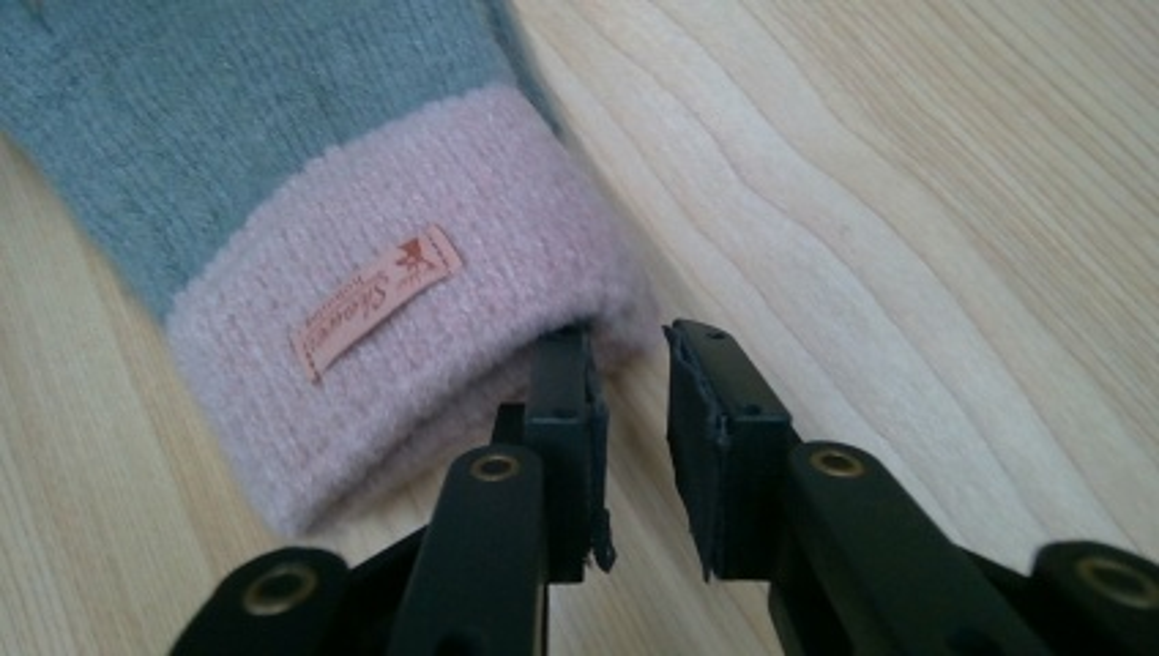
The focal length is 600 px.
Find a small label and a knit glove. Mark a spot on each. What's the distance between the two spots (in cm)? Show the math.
Small label: at (419, 263), depth ≈ 11.8 cm
Knit glove: at (312, 170), depth ≈ 13.4 cm
Offset in the image plane ≈ 3.7 cm
Depth offset = 13.4 - 11.8 = 1.6 cm
Total distance = √(offset in the image plane² + depth offset²) = √(3.7² + 1.6²) = 4.0 cm
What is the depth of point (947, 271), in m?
0.13
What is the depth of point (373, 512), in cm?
12.6
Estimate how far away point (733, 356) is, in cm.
8.7
